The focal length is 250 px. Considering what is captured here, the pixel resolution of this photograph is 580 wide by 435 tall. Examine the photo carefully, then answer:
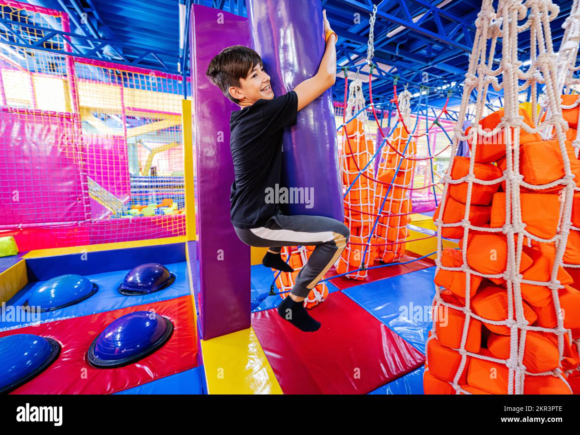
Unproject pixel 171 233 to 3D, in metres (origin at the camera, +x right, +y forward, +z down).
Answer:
(-2.10, 4.44, 0.28)

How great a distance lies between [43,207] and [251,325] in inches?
165

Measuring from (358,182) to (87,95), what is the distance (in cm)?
804

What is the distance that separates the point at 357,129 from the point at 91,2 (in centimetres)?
513

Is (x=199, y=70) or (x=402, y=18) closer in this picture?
(x=199, y=70)

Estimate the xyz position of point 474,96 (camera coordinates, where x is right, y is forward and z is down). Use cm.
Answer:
(582, 797, -382)

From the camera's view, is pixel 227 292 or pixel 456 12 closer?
pixel 227 292

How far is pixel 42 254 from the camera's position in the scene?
312 cm

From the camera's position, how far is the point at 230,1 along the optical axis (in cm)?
202

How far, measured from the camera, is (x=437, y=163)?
1347cm

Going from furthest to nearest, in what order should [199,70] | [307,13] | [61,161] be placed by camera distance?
[61,161] → [199,70] → [307,13]

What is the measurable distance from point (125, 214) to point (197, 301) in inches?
212

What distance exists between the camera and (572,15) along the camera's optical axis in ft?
4.42

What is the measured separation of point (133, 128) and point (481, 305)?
10.1 metres

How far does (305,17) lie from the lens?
1.03 meters

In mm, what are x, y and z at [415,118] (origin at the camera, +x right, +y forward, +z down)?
(5433, 10972, -4318)

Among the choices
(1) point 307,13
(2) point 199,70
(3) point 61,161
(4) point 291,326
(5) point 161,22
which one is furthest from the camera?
(5) point 161,22

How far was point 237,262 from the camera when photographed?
1738 mm

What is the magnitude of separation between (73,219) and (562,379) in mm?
5811

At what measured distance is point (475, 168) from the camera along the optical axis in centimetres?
110

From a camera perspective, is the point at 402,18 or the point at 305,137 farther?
the point at 402,18

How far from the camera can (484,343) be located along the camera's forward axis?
1193 millimetres

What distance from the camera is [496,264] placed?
1039 millimetres
